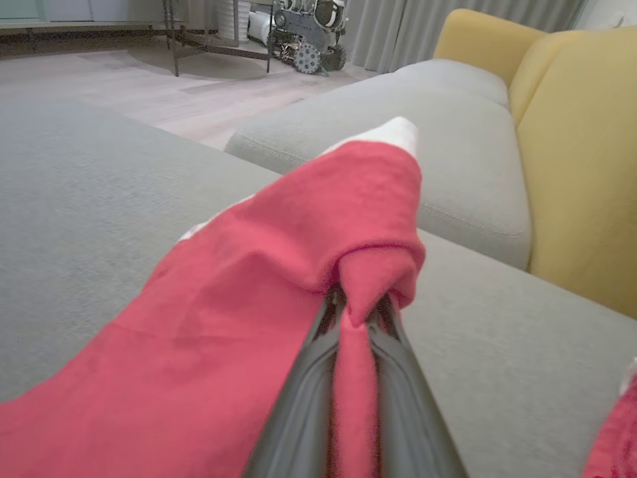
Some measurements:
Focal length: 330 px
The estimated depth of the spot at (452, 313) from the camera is 239 mm.
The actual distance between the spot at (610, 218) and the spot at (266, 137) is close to 515 mm.
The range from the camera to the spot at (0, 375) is 165 mm.
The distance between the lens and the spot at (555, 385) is 198 mm.
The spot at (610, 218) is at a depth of 366 mm.
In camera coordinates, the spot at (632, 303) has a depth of 370 mm.
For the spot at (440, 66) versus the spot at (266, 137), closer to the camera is the spot at (266, 137).
